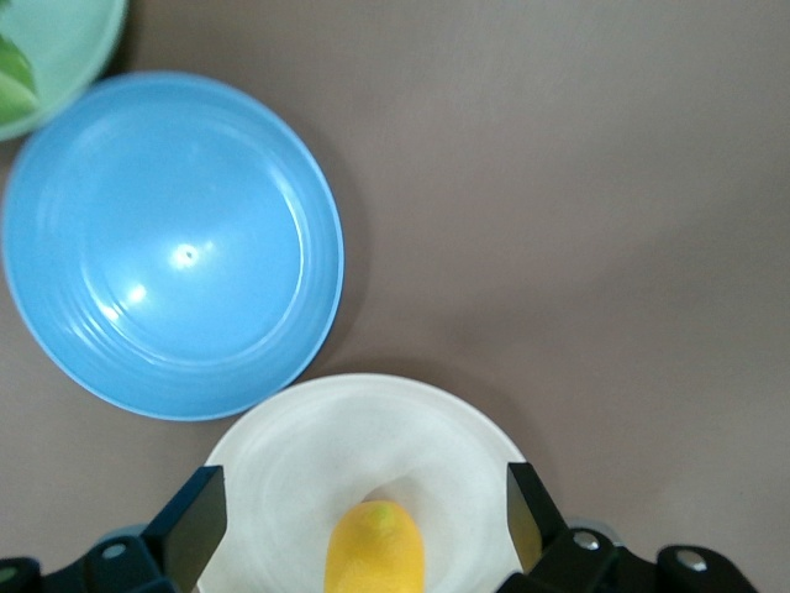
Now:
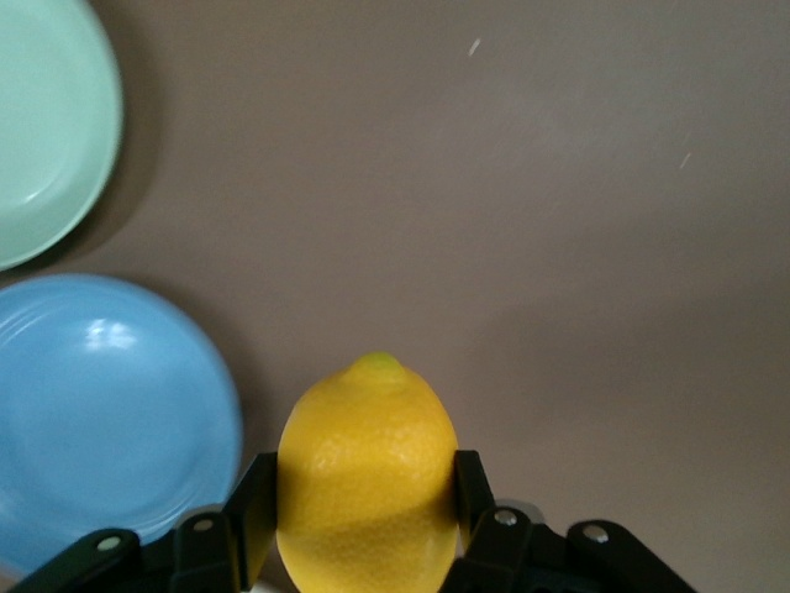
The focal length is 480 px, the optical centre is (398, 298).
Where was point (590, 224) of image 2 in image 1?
out of view
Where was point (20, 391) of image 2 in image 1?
[92, 237]
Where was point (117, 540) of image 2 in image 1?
on the gripper
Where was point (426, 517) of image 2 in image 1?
moved
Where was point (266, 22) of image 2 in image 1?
out of view
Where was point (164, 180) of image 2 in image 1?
out of view
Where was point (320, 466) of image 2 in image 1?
moved
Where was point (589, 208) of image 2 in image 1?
out of view
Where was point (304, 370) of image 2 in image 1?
[390, 138]
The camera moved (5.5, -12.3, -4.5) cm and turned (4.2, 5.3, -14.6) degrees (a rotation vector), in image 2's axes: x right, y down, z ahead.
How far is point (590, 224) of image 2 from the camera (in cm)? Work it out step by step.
In image 1: out of view, so can't triangulate
Depth ≈ 32.1 cm
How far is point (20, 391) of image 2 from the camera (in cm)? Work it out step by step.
In image 1: (92, 237)
Lens distortion: small
Without the rotation = (92, 237) rotated by (-4.2, -5.3, 14.6) degrees = (53, 185)
Shift in y = 185 - 391 = -206 px
Pixels from centre = 185 - 298 = -113 px
Depth = (focal length × move down - pixels from centre × move ahead) / shift = (480 × (-12.3) - (-113) × (-4.5)) / (-206) = (-5904 - 508.5) / (-206) = -6412.5 / (-206) = 31.1 cm
